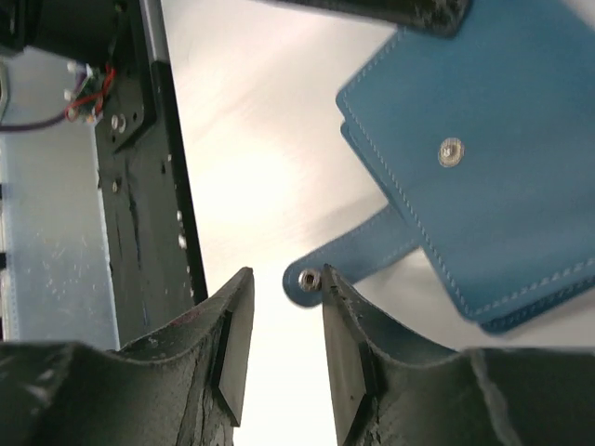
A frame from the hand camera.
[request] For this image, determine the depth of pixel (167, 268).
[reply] 0.266 metres
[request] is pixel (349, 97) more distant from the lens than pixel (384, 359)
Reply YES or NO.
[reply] YES
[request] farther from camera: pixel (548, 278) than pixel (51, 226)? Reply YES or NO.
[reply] NO
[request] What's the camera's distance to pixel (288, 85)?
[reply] 0.190 metres
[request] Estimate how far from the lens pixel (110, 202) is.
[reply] 0.321 metres
